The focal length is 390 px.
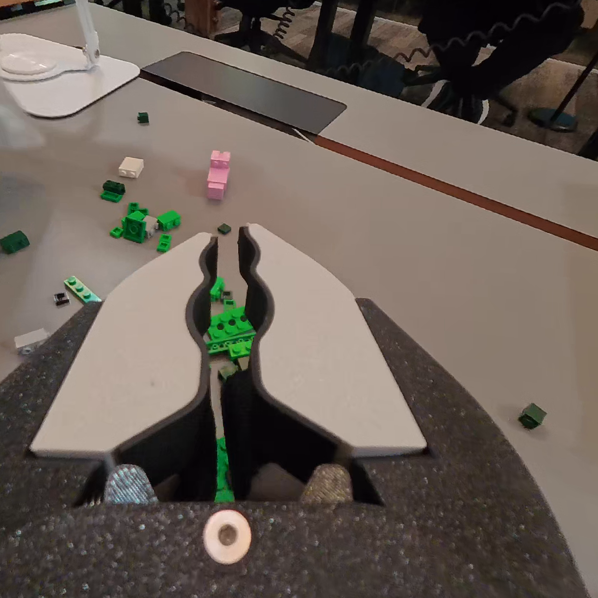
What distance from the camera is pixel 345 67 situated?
1.593 metres

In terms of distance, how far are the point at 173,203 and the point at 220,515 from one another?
0.296 metres

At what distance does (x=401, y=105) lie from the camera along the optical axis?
0.507m

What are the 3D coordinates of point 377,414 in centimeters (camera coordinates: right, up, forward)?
(1.3, -1.9, 7.4)

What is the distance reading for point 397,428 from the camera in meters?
0.073

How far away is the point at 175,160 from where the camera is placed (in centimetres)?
34.9

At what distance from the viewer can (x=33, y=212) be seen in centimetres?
27.2

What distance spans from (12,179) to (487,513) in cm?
37.5

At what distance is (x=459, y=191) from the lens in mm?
402

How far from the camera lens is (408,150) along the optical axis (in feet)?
1.425

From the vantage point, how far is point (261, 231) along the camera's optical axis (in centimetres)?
12.1

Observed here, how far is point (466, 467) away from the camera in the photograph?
6.9cm

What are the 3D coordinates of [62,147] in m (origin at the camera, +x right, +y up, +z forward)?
(-0.225, 0.145, 0.329)

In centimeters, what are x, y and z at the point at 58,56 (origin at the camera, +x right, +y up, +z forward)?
(-30.8, 31.2, 43.3)
